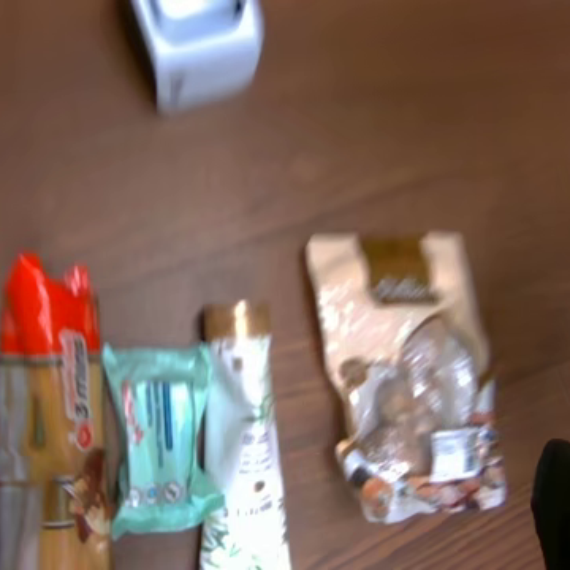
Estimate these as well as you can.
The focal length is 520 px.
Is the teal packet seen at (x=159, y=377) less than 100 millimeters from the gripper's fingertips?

No

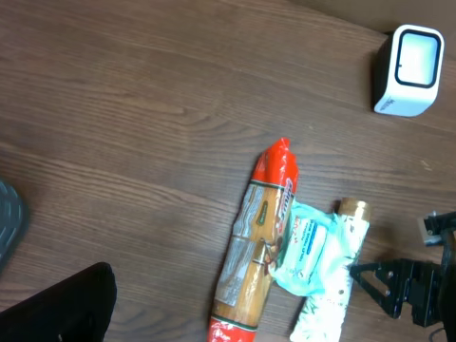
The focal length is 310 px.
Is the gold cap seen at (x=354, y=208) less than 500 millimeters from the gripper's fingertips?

Yes

